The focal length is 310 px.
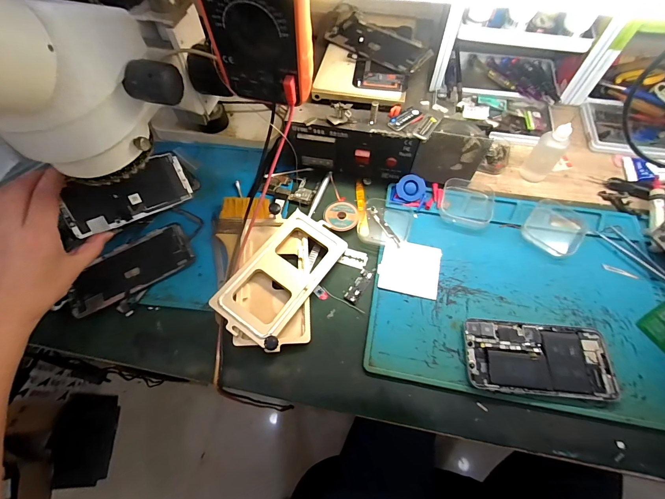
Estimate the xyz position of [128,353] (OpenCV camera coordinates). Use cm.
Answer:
(-21.7, 11.1, 33.3)

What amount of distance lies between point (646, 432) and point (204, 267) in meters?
0.476

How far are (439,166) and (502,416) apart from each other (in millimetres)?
292

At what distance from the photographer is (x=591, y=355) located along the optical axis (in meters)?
0.317

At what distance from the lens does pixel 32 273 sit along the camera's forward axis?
0.953 ft

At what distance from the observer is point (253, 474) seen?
0.933 metres

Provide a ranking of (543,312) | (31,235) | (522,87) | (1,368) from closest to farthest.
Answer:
(1,368) < (31,235) < (543,312) < (522,87)

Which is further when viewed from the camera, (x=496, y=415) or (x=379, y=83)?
(x=379, y=83)

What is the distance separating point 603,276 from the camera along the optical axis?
1.186 feet

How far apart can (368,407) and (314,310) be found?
114 mm

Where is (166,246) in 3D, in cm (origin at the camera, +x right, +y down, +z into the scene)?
(-20.3, -0.4, 38.4)

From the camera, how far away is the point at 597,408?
0.971 feet

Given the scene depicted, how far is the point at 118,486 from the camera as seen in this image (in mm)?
893

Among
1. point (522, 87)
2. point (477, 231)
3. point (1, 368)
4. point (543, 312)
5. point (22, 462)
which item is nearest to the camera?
point (1, 368)

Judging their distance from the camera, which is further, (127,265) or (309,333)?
(127,265)

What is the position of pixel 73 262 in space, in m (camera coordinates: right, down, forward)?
(-0.271, 0.014, 0.328)

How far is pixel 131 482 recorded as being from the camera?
2.944ft

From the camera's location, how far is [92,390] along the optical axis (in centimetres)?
98.8

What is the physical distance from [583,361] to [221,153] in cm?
51.1

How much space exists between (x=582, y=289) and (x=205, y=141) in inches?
21.06

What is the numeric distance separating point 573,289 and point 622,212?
5.47 inches

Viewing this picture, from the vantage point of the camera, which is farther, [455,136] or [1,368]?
[455,136]

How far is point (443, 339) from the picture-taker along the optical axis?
335 millimetres
